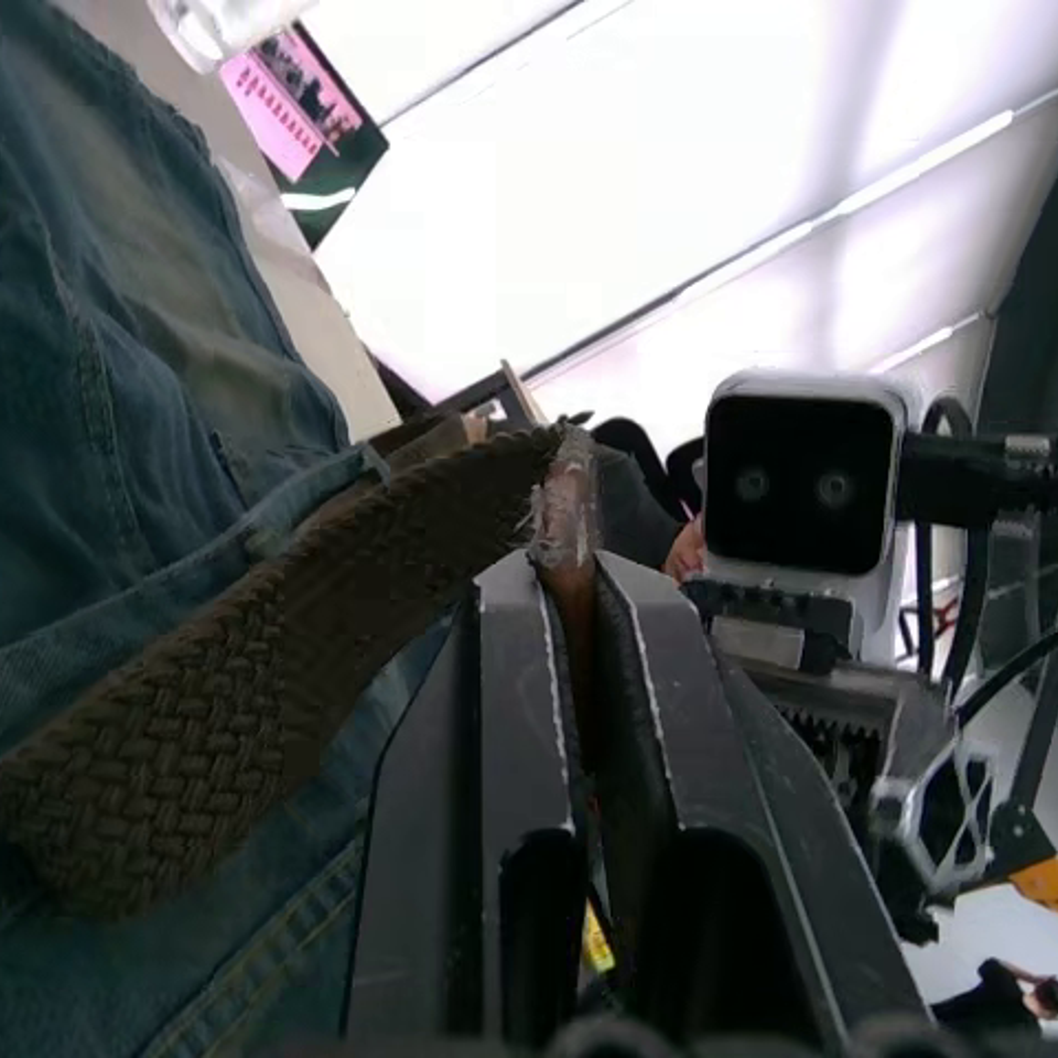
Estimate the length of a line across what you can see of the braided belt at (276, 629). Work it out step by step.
Physical size ~ 3.3 cm
Edge pixels: (238, 580), (345, 717)
Size in the image = sqrt((345 - 238)**2 + (717 - 580)**2) = 174 px
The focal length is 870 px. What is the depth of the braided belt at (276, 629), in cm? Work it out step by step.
Depth = focal length * physical size / size in the image = 870 * 3.3 / 174 = 16.5 cm
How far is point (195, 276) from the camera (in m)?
0.402
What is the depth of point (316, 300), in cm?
61.1
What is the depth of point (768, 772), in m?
0.066
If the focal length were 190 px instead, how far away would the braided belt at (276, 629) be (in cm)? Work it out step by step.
Depth = focal length * physical size / size in the image = 190 * 3.3 / 174 = 3.6 cm
